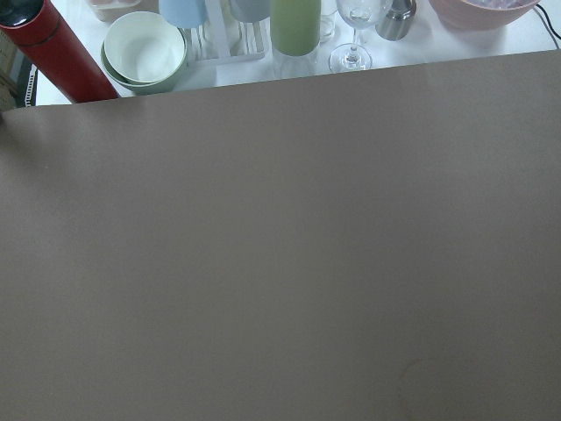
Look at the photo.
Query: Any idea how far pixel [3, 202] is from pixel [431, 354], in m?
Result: 0.538 meters
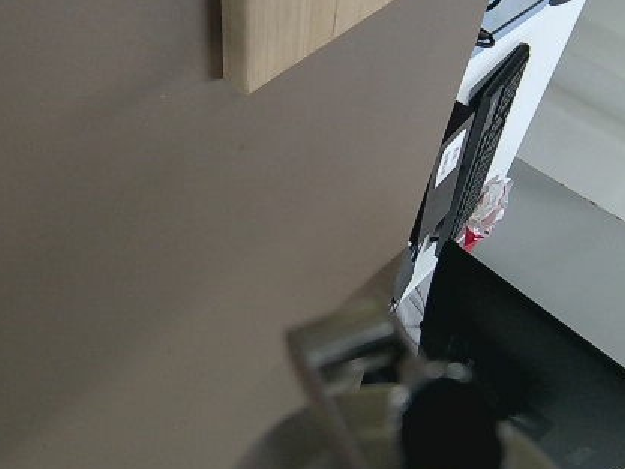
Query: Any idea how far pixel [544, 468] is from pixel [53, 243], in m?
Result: 0.218 meters
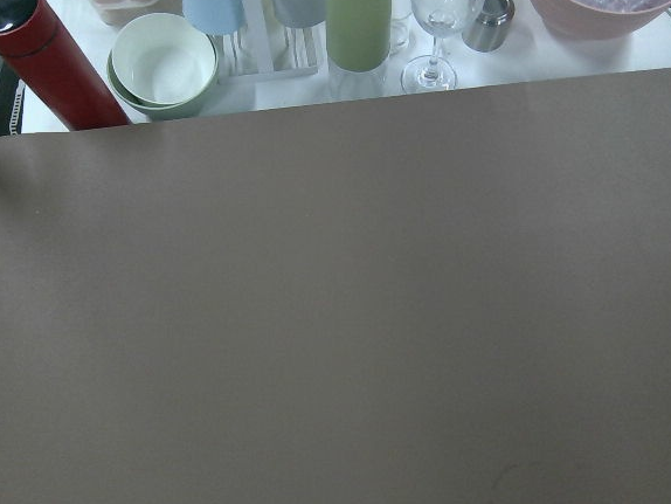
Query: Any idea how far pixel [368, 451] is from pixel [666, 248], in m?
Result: 0.334 meters
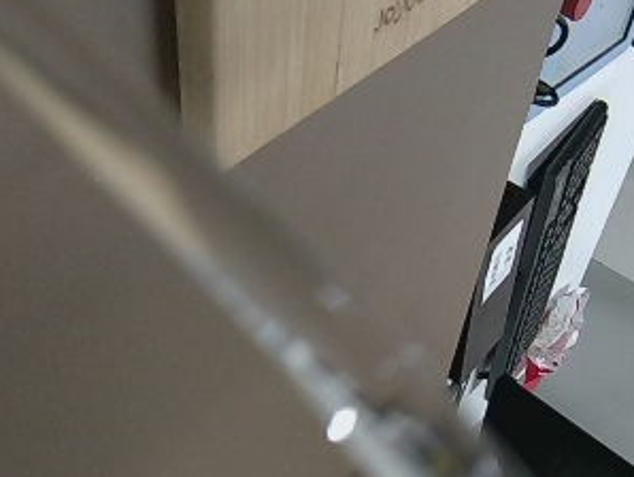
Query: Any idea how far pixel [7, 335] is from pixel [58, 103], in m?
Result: 0.087 meters
